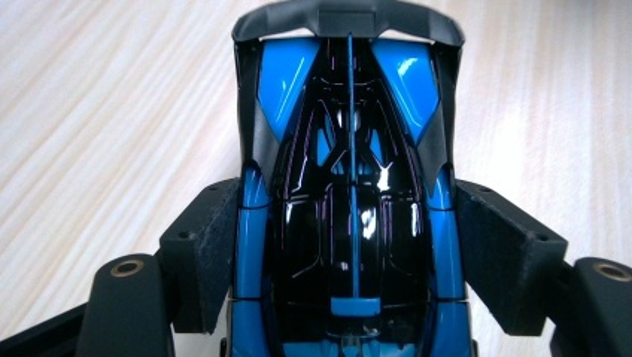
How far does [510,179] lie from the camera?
0.15m

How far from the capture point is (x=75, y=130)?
0.569 feet

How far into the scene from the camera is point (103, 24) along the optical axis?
207 mm

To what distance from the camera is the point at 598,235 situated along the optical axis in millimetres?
133

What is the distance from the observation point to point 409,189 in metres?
0.08

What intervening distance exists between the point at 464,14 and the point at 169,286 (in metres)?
0.21

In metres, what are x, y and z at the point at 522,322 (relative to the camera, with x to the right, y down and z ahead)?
(0.043, 0.030, 0.067)

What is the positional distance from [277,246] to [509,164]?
124 millimetres

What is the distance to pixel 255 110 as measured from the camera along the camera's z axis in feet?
0.28

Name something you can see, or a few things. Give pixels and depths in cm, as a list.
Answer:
- car [351,216]: 7.5 cm

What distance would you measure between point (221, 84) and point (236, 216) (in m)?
0.12

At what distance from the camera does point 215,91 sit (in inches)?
7.03

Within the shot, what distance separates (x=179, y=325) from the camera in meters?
0.07

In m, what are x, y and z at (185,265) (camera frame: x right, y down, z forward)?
(-0.026, 0.017, 0.063)

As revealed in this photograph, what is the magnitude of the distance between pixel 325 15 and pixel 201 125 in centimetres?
10.5

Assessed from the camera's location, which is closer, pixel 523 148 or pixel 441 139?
pixel 441 139

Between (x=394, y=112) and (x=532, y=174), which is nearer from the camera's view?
(x=394, y=112)

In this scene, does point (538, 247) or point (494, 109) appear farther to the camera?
point (494, 109)
